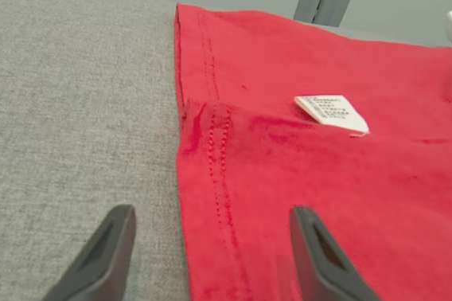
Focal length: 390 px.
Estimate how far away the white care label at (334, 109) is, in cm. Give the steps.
True span ≈ 3.0 cm
Endpoints: (295, 101), (361, 116)
Span in the image = √((361 - 295)² + (116 - 101)²) = 68 px
Distance from the camera = focal length · true span / span in the image = 390 · 3.0 / 68 = 17.2 cm
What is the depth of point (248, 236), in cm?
12.4
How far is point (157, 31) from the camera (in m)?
0.227
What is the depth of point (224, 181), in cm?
13.9
